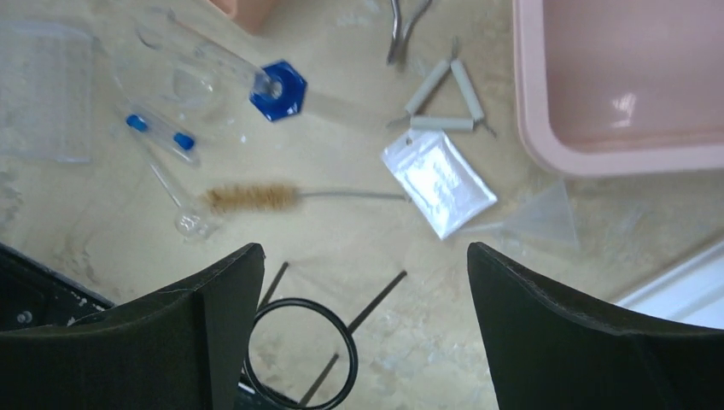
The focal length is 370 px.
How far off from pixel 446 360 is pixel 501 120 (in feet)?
0.754

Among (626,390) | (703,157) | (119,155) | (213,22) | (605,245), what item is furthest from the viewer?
(119,155)

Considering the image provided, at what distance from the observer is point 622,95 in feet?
0.996

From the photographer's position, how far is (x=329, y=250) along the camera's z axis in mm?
364

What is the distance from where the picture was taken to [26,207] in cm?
42.1

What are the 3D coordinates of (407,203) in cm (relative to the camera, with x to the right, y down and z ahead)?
(3.6, -0.7, 34.6)

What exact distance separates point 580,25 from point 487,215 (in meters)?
0.175

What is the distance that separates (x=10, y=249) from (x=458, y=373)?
524mm

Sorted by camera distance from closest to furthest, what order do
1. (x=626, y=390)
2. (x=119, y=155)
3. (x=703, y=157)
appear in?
(x=626, y=390) < (x=703, y=157) < (x=119, y=155)

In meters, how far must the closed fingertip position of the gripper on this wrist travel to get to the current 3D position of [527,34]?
0.134

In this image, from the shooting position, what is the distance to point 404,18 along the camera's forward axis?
1.080 feet

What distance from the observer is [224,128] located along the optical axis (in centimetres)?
36.9

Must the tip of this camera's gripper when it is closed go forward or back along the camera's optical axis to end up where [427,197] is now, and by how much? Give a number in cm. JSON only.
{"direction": "forward", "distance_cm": 18.6}

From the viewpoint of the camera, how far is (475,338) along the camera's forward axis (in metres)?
0.349

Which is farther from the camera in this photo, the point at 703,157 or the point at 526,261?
the point at 526,261

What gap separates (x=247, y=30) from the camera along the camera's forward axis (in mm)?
344

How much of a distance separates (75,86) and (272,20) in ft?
0.763

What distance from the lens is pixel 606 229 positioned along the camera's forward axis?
1.046ft

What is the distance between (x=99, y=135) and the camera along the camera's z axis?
0.394 m

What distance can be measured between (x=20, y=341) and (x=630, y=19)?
396mm

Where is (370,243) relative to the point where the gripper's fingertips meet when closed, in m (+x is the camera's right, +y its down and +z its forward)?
(0.003, 0.016, 0.207)

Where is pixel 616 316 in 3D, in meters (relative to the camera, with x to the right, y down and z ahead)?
(0.051, 0.022, 0.075)

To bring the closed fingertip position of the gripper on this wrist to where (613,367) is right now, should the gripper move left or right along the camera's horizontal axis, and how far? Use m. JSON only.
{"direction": "right", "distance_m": 0.042}

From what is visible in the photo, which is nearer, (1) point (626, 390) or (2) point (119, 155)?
(1) point (626, 390)

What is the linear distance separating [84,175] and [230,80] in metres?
0.203

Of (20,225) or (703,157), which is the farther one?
(20,225)

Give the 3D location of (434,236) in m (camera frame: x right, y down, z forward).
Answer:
(0.061, 0.023, 0.345)
